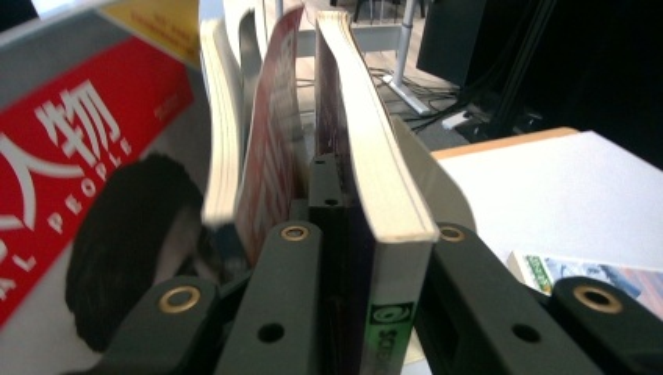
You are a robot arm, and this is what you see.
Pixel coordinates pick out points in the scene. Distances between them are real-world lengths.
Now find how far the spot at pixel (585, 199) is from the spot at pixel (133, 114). 21.9in
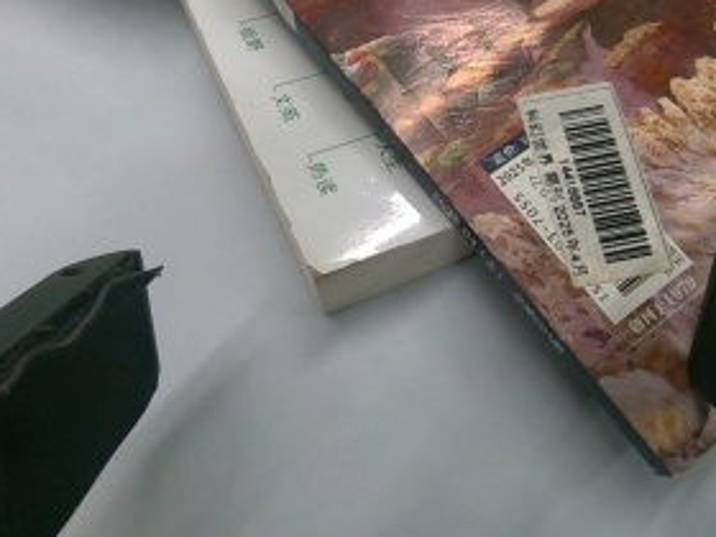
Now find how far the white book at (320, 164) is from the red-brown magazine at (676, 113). 3.0in
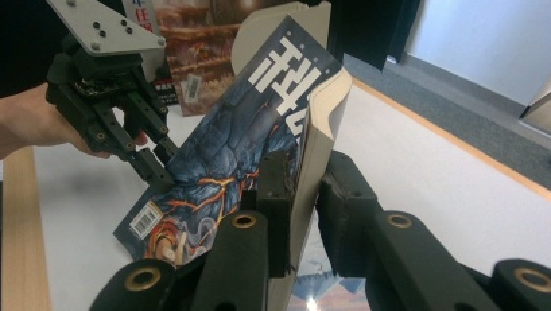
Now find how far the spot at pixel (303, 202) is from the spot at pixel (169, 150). 8.1in
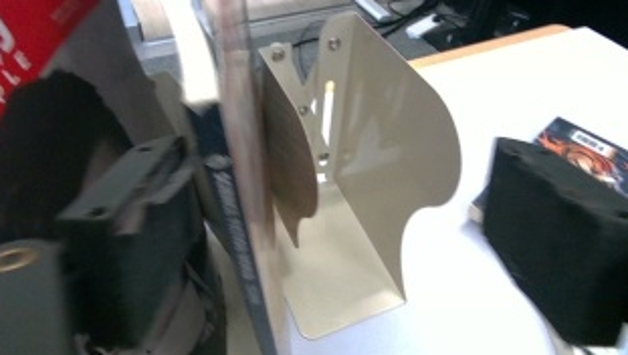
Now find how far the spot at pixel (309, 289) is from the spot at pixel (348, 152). 4.6in
